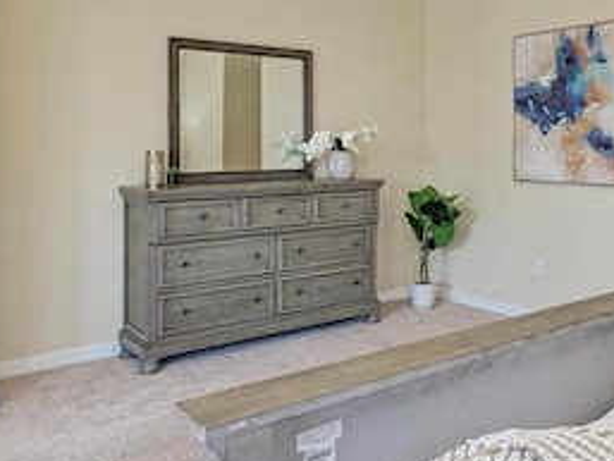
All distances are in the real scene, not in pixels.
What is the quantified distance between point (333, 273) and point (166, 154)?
1263 millimetres

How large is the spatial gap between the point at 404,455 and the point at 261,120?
10.7 feet

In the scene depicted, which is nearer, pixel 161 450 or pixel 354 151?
pixel 161 450

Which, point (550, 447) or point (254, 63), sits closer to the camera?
point (550, 447)

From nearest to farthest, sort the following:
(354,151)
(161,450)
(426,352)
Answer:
(426,352) → (161,450) → (354,151)

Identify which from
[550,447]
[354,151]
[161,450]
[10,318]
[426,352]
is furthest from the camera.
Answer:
[354,151]

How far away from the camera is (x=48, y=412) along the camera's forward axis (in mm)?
3351

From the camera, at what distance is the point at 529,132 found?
14.3 ft

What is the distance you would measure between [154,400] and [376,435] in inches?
88.1

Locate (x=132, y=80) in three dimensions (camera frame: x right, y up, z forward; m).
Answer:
(-0.99, 0.89, 4.00)

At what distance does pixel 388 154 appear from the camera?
5052 mm

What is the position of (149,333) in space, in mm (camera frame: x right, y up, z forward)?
(-799, -513, 3804)

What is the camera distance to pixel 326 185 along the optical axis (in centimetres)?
425

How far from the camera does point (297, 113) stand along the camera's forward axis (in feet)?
15.0

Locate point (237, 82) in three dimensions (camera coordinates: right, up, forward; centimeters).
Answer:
(-43, 96, 434)

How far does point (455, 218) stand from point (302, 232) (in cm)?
125

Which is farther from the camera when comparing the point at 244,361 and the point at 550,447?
the point at 244,361

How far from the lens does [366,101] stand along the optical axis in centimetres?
489

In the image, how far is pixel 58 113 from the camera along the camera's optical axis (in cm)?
384

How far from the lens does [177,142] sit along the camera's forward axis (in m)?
4.16

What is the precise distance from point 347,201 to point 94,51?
1.74 m

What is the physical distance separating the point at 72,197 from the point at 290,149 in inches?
53.0

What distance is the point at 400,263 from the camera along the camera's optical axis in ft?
17.1
